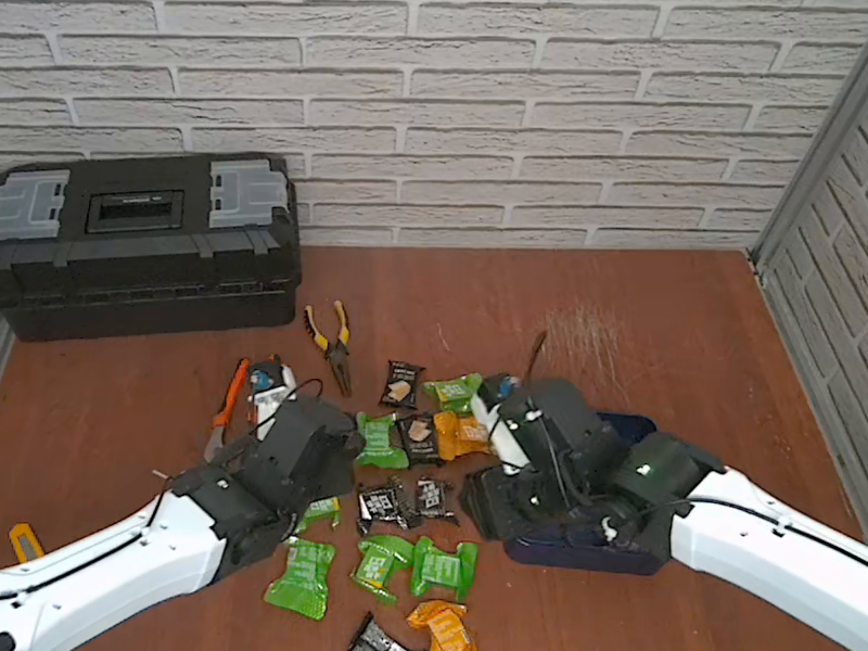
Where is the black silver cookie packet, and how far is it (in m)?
(372, 507), 0.936 m
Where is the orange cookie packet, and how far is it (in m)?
(447, 625), 0.855 m
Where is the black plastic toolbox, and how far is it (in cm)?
(117, 245), 99.4 cm
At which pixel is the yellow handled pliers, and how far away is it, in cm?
(345, 330), 111.6 cm
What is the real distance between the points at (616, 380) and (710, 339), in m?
0.170
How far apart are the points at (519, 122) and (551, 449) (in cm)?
61.0
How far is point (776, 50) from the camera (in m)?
1.010
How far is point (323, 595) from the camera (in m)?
0.880
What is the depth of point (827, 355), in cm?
111.9
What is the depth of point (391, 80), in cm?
104.8
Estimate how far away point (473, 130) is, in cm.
111.3
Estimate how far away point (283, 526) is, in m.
0.632
